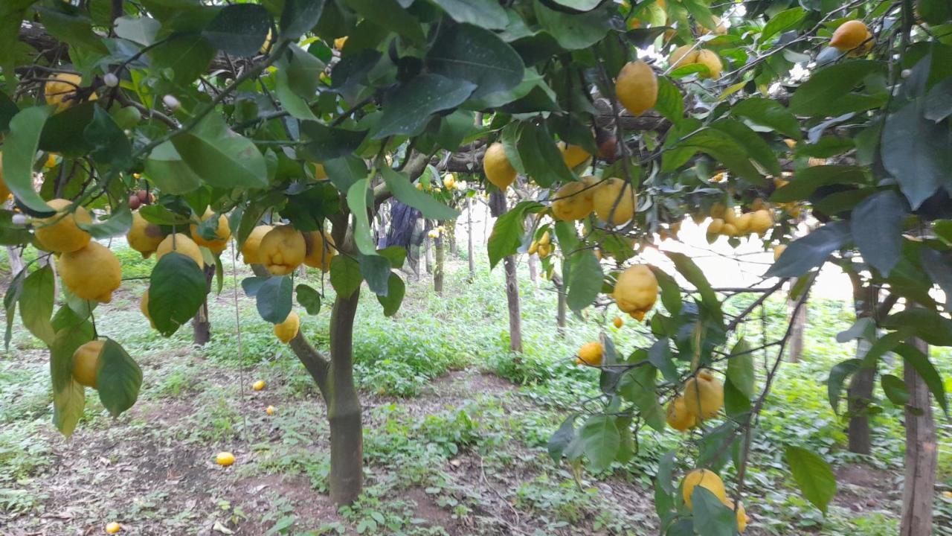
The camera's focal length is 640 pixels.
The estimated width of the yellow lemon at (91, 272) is 0.07 m.
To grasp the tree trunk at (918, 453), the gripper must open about 0.12 m.
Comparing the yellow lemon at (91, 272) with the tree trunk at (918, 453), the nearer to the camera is the yellow lemon.
